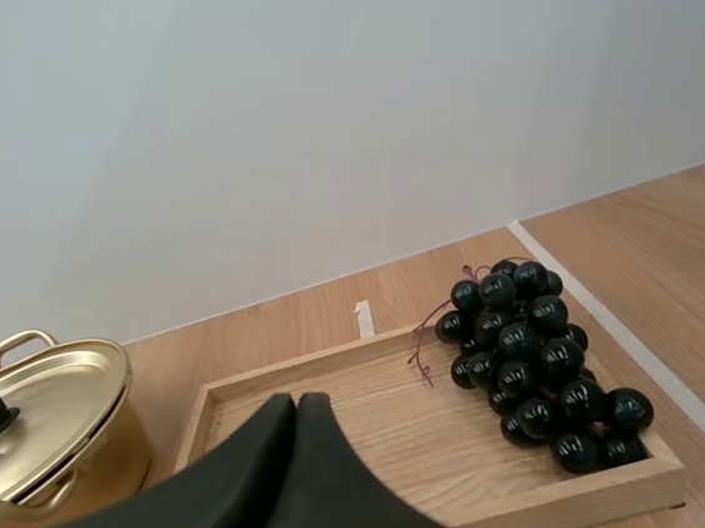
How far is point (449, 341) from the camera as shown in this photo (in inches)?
12.45

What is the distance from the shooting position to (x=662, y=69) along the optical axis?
1.424ft

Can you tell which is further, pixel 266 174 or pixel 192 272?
pixel 192 272

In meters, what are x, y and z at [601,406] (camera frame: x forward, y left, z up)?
(0.220, -0.115, -0.066)

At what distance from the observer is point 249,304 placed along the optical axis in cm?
50.7

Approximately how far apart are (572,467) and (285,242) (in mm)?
332

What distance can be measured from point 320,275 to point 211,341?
12.6cm

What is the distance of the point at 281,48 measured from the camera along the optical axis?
1.321ft

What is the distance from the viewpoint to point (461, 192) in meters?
0.470

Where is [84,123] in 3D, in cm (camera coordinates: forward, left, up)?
(41.6, 22.8, 12.0)

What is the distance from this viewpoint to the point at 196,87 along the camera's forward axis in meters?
0.410

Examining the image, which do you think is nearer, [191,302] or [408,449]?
[408,449]

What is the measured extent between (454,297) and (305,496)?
25.7 centimetres

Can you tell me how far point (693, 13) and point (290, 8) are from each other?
338mm

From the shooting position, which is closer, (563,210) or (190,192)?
(190,192)

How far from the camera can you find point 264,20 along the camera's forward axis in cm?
39.3

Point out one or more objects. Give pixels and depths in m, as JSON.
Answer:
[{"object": "tray", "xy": [326, 370], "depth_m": 0.355}]

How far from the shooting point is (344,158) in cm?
44.7
